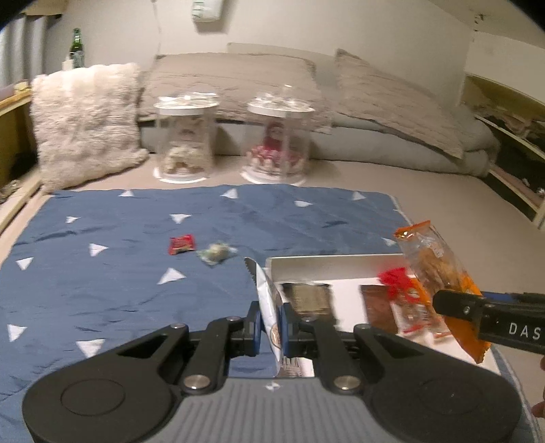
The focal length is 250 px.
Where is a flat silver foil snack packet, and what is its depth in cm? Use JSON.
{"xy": [269, 307], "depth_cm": 12.8}
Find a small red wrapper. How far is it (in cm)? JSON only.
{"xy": [181, 244], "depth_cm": 43.6}
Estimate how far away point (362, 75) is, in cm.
88.2
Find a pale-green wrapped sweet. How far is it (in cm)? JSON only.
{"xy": [215, 252], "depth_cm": 42.4}
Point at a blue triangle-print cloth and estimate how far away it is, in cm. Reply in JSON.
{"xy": [102, 273], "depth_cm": 36.7}
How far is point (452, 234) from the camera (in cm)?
61.2
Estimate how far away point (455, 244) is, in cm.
57.6
